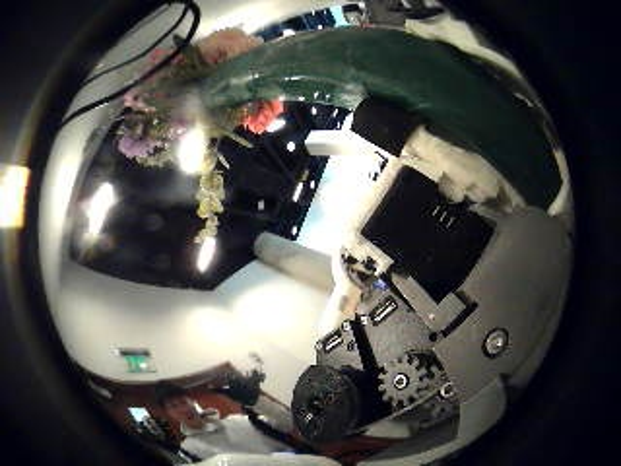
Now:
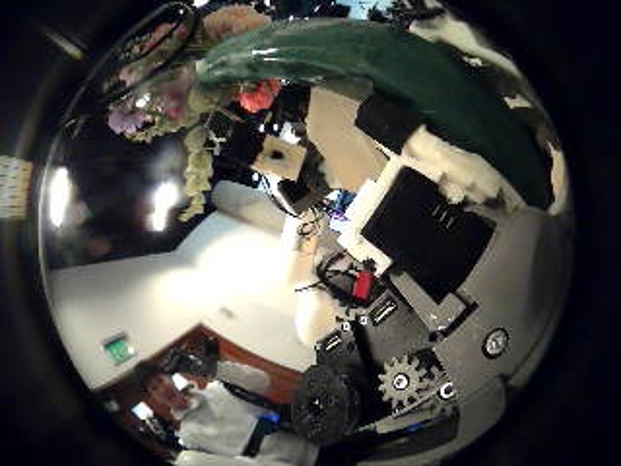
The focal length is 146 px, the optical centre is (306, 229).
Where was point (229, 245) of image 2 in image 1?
[267, 293]
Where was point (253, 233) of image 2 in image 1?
[291, 284]
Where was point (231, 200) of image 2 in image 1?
[272, 252]
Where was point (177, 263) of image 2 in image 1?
[214, 301]
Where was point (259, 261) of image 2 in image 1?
[294, 311]
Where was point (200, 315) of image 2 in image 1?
[230, 354]
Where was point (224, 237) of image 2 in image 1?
[262, 285]
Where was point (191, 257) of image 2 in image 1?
[228, 299]
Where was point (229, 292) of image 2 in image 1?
[262, 338]
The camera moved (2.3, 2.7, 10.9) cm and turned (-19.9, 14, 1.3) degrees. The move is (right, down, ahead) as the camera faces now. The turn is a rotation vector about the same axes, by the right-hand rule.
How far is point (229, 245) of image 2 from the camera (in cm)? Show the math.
In image 1: (267, 293)
Lens distortion: small
Without the rotation = (267, 293) rotated by (19.9, -14, -1.3) degrees = (232, 243)
Shift in x = 232 − 229 = 3 px, too small to triangulate
Estimated depth ≈ 214.3 cm
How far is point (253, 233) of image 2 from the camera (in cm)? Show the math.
In image 1: (291, 284)
Lens distortion: small
Without the rotation = (291, 284) rotated by (19.9, -14, -1.3) degrees = (256, 233)
Shift in x = 256 − 253 = 3 px, too small to triangulate
Estimated depth ≈ 248.4 cm
